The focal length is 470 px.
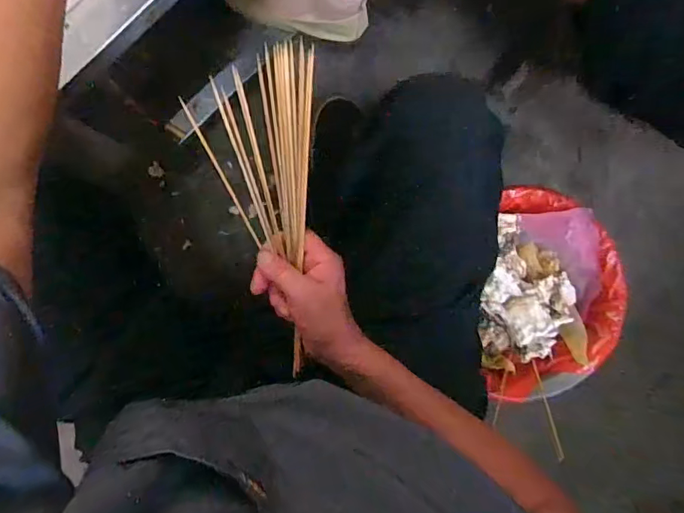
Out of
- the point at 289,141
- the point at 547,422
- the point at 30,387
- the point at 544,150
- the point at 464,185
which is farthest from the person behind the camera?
the point at 544,150

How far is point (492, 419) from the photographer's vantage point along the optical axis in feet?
1.95

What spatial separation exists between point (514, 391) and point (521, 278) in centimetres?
14.6

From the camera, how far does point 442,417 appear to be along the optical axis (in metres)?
0.44

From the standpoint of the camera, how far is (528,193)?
61.6 cm

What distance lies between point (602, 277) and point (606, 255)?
1.23 inches

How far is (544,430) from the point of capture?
0.59 m

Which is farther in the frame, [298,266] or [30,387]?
[298,266]

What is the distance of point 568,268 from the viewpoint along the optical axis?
654 mm

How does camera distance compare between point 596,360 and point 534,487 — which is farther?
point 596,360

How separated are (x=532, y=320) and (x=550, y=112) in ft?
1.38

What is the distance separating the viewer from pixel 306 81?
1.334 ft

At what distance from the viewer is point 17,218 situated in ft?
0.80

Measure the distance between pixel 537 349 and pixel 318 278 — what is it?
0.37 metres

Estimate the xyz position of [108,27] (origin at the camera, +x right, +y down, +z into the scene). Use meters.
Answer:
(-0.178, -0.174, 0.350)

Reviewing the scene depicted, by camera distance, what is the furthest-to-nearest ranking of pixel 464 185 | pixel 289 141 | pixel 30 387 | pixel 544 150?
pixel 544 150, pixel 464 185, pixel 289 141, pixel 30 387

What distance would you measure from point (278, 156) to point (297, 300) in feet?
0.42

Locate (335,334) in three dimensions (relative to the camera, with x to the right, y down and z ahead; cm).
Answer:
(-0.6, 6.8, 41.7)

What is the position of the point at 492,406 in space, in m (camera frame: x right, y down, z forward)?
(0.185, 0.184, 0.596)

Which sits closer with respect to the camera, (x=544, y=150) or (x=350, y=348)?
(x=350, y=348)

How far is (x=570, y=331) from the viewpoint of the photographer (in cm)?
63.8

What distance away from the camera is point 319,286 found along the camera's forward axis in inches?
16.57

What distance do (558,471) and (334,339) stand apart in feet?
1.12
